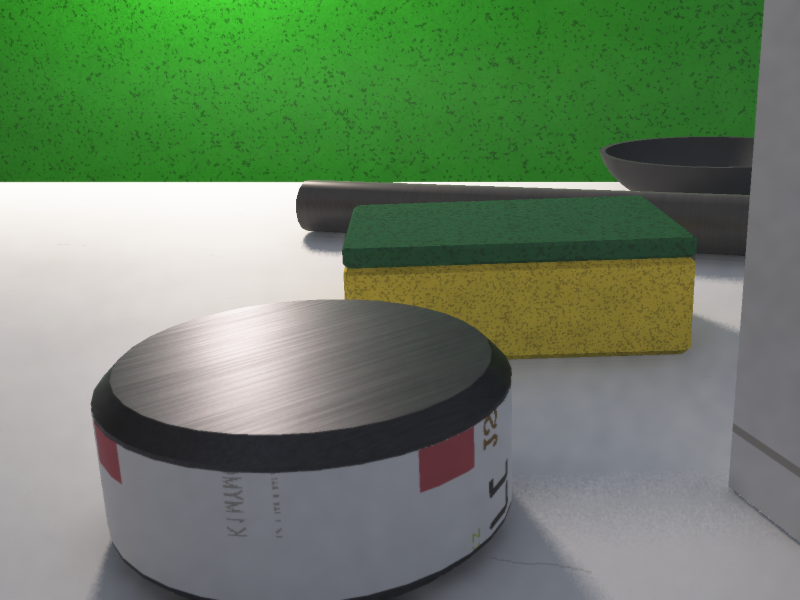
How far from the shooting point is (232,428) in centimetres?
15.7

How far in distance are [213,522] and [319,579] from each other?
0.067ft

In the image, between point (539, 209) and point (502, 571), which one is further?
point (539, 209)

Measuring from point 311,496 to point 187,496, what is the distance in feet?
0.071

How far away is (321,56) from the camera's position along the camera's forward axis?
2.767 feet

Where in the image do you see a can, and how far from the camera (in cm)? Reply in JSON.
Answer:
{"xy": [305, 450], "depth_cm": 15.3}

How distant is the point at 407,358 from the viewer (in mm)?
186

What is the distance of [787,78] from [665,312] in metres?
0.116

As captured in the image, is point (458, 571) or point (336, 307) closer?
point (458, 571)

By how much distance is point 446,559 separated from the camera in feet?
0.551

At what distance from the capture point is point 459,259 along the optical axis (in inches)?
10.66

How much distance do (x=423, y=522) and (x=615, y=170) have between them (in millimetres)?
347

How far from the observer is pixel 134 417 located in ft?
0.541

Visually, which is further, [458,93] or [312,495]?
[458,93]

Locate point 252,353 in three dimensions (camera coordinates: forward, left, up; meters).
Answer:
(0.193, 0.031, -0.011)

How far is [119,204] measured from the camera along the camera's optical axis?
552mm

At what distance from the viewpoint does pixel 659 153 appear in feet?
1.753

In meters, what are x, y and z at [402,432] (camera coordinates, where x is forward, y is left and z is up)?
(0.158, 0.000, -0.023)
